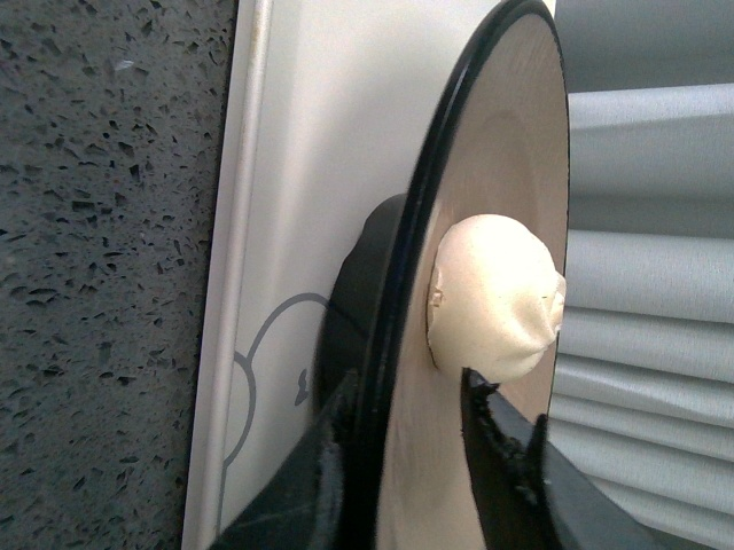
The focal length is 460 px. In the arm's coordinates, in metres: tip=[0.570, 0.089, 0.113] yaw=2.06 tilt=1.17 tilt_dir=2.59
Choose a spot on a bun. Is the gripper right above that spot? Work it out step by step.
Bun: at (496, 296)
Spot straight below the gripper: (256, 362)
Offset right in the picture ≈ 0.044 m
Offset up in the picture ≈ 0.017 m
Picture right, in the arm's axes = (cos(yaw), sin(yaw)) = (cos(2.06), sin(2.06)) = (-0.470, 0.883)
Picture up, in the arm's axes = (-sin(yaw), cos(yaw)) = (-0.883, -0.470)
Move = offset right * picture right + offset up * picture up = 0.044 * (-0.470, 0.883) + 0.017 * (-0.883, -0.470) = (-0.036, 0.031) m
Goal = tip + move = (0.570, 0.089) + (-0.036, 0.031) = (0.534, 0.120) m
Distance to move = sqrt((-0.036)^2 + 0.031^2) = 0.048 m
Lined up (within 0.02 m)? 0.048 >= 0.02, so no
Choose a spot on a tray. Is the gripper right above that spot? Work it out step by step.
Tray: at (293, 160)
Spot straight below the gripper: (256, 362)
Offset right in the picture ≈ 0.010 m
Offset up in the picture ≈ 0.053 m
Picture right, in the arm's axes = (cos(yaw), sin(yaw)) = (cos(2.06), sin(2.06)) = (-0.470, 0.883)
Picture up, in the arm's axes = (-sin(yaw), cos(yaw)) = (-0.883, -0.470)
Move = offset right * picture right + offset up * picture up = 0.010 * (-0.470, 0.883) + 0.053 * (-0.883, -0.470) = (-0.051, -0.016) m
Goal = tip + move = (0.570, 0.089) + (-0.051, -0.016) = (0.519, 0.073) m
Distance to move = sqrt((-0.051)^2 + (-0.016)^2) = 0.053 m
Lined up (within 0.02 m)? 0.053 >= 0.02, so no
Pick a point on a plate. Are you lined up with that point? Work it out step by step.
Plate: at (505, 138)
Spot straight below the gripper: (256, 362)
Offset right in the picture ≈ 0.074 m
Offset up in the picture ≈ 0.071 m
Picture right, in the arm's axes = (cos(yaw), sin(yaw)) = (cos(2.06), sin(2.06)) = (-0.470, 0.883)
Picture up, in the arm's axes = (-sin(yaw), cos(yaw)) = (-0.883, -0.470)
Move = offset right * picture right + offset up * picture up = 0.074 * (-0.470, 0.883) + 0.071 * (-0.883, -0.470) = (-0.097, 0.032) m
Goal = tip + move = (0.570, 0.089) + (-0.097, 0.032) = (0.473, 0.121) m
Distance to move = sqrt((-0.097)^2 + 0.032^2) = 0.102 m
Lined up (within 0.02 m)? 0.102 >= 0.02, so no
